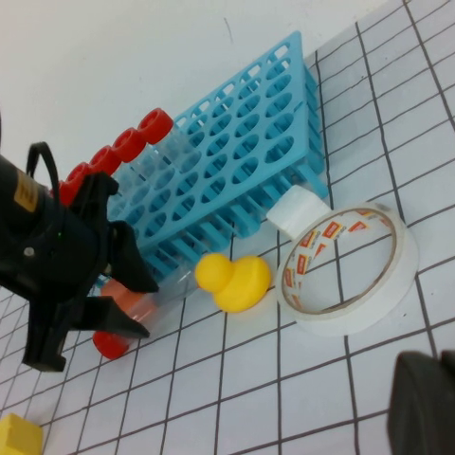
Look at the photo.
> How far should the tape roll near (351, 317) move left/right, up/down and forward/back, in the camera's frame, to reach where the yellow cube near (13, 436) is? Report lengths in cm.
Left: 21.9 centimeters; down: 10.5 centimeters; forward: 11.9 centimeters.
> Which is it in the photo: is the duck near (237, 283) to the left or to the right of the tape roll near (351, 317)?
Left.
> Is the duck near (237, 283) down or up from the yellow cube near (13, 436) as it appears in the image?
Up.
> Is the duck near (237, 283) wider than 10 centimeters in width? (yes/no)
No.
